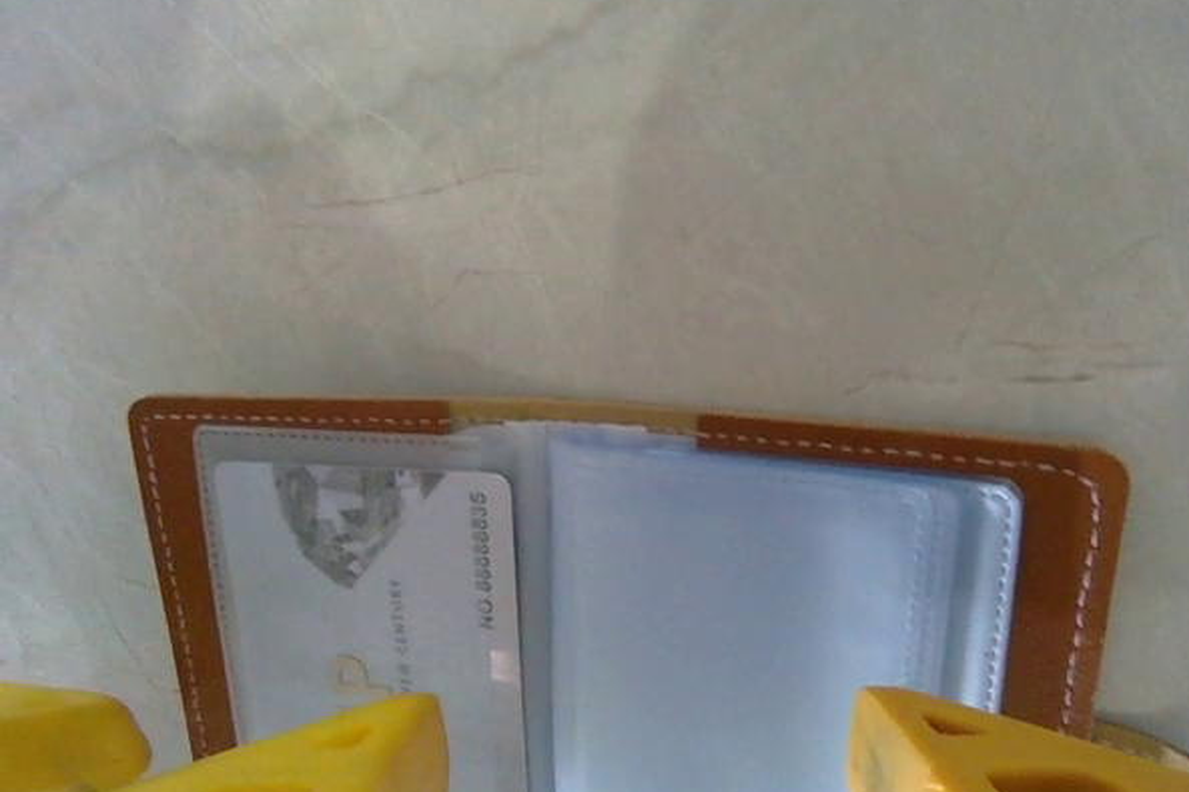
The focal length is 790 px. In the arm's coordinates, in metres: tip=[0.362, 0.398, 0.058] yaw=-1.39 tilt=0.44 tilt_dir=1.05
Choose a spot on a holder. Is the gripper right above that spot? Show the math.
Holder: pixel (1053, 576)
Going straight down, the gripper lands at: (713, 630)
Gap right in the picture ≈ 0.047 m
Gap up in the picture ≈ 0.013 m
Picture right, in the arm's axes = (cos(yaw), sin(yaw)) = (cos(-1.39), sin(-1.39)) = (0.180, -0.984)
Picture up, in the arm's axes = (-sin(yaw), cos(yaw)) = (0.984, 0.180)
Move = gap right × picture right + gap up × picture up = 0.047 × (0.180, -0.984) + 0.013 × (0.984, 0.180) = (0.021, -0.044) m
Goal = tip + move = (0.362, 0.398) + (0.021, -0.044) = (0.383, 0.354) m
Distance to move = √(0.021² + (-0.044)²) = 0.049 m
Lined up (within 0.02 m)? 0.049 ≥ 0.02, so no
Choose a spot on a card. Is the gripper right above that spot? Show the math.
Card: pixel (371, 636)
Going straight down, the gripper lands at: (713, 630)
Gap right in the picture ≈ -0.061 m
Gap up in the picture ≈ -0.008 m
Picture right, in the arm's axes = (cos(yaw), sin(yaw)) = (cos(-1.39), sin(-1.39)) = (0.180, -0.984)
Picture up, in the arm's axes = (-sin(yaw), cos(yaw)) = (0.984, 0.180)
Move = gap right × picture right + gap up × picture up = -0.061 × (0.180, -0.984) + (-0.008) × (0.984, 0.180) = (-0.019, 0.059) m
Goal = tip + move = (0.362, 0.398) + (-0.019, 0.059) = (0.343, 0.457) m
Distance to move = √((-0.019)² + 0.059²) = 0.062 m
Lined up (within 0.02 m)? 0.062 ≥ 0.02, so no
